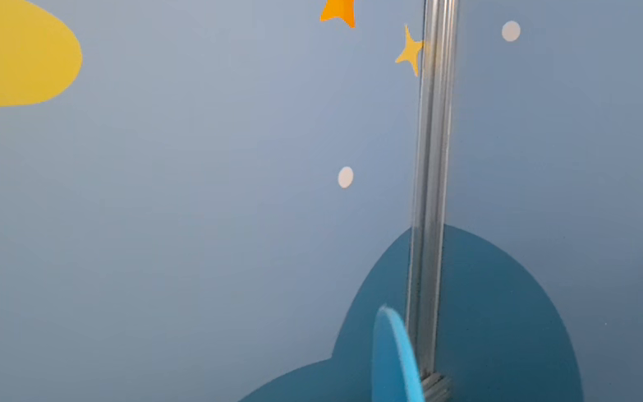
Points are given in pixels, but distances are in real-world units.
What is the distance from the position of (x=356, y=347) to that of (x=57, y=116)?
0.458 metres

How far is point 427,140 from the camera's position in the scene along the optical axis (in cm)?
76.0

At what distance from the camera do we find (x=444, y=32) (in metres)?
0.721

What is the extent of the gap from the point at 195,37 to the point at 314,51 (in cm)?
14.1

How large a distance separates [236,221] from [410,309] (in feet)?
1.162

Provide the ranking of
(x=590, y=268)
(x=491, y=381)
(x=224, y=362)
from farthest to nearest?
1. (x=491, y=381)
2. (x=590, y=268)
3. (x=224, y=362)

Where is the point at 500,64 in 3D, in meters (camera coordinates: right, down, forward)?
(0.237, -0.165, 0.689)

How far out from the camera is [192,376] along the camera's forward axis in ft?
1.870

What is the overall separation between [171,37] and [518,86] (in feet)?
1.379

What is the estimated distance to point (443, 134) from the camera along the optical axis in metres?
0.755

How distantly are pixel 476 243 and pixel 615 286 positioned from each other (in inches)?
7.65

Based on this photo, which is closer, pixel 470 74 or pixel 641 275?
pixel 641 275

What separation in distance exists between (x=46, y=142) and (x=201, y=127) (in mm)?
123

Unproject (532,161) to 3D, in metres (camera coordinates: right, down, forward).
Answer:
(0.275, -0.045, 0.677)

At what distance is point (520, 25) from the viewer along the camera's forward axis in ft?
2.175

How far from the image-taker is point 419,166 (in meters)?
0.772

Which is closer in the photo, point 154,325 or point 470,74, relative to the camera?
point 154,325

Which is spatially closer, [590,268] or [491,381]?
[590,268]

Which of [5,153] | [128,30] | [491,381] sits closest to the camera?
[5,153]

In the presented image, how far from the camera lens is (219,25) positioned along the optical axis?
51.4 centimetres

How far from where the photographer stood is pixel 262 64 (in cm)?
55.6

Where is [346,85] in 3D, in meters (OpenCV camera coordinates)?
(0.032, -0.123, 0.641)

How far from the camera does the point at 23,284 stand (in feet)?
1.472
